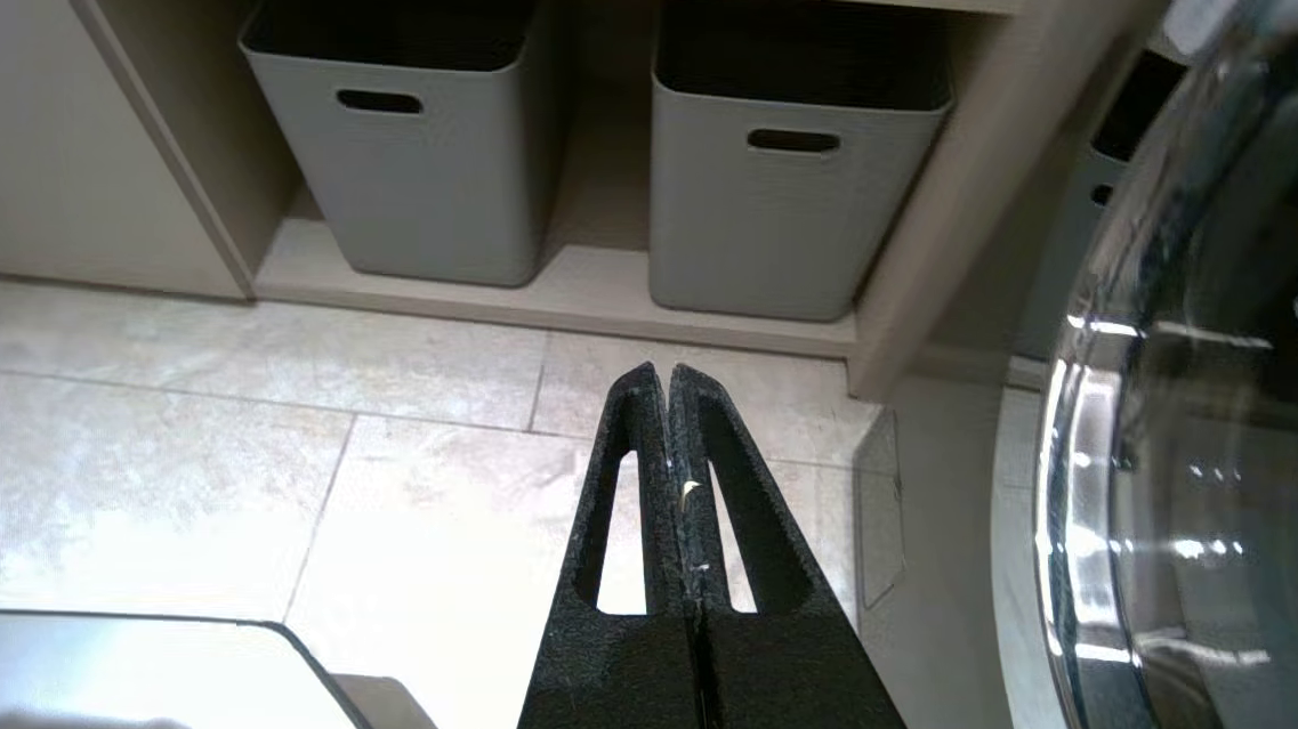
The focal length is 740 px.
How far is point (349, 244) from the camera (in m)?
0.844
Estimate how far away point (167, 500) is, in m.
0.777
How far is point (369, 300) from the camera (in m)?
0.890
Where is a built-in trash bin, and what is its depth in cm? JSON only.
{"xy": [791, 64], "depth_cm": 83.8}
